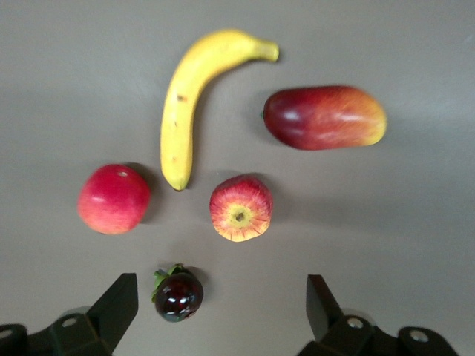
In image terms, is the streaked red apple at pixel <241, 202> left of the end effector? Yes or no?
No.
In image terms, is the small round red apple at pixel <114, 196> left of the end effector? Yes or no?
Yes.
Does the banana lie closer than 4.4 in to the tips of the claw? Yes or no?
No.
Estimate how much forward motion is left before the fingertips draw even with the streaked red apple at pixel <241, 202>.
5.1 in.
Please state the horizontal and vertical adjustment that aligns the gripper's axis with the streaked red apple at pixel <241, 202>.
Right by 0.5 in, up by 1.2 in.
